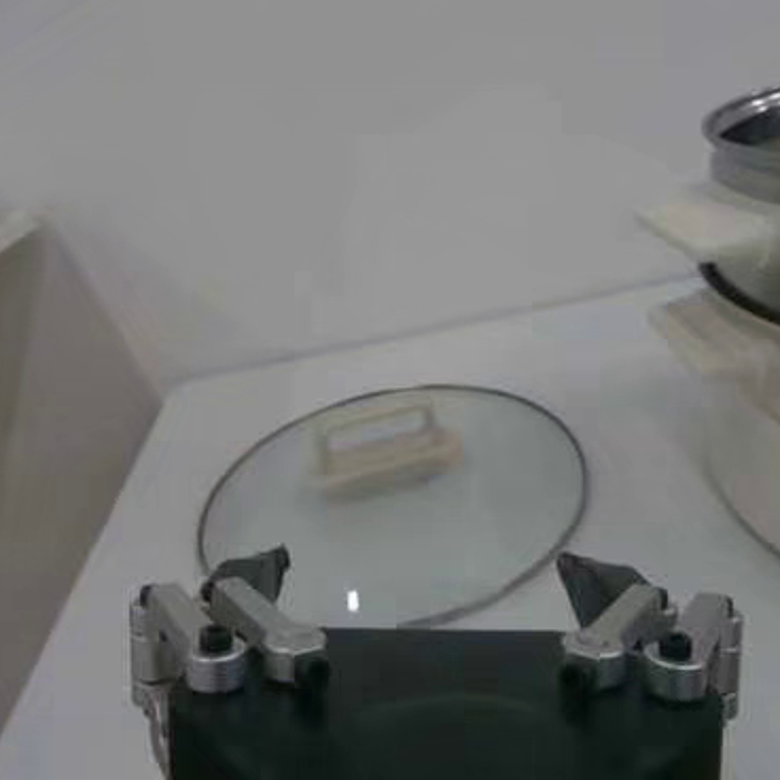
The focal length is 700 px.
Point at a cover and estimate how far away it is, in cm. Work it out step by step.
Pixel: (395, 499)
Opposite edges: (204, 505), (583, 505)
Apparent span = 583 - 204 = 379 px
Real span ~ 27.9 cm
Distance = focal length * real span / apparent span = 700 * 27.9 / 379 = 51.5 cm
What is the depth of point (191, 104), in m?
0.626
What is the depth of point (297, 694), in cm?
13.7
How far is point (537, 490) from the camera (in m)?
0.474
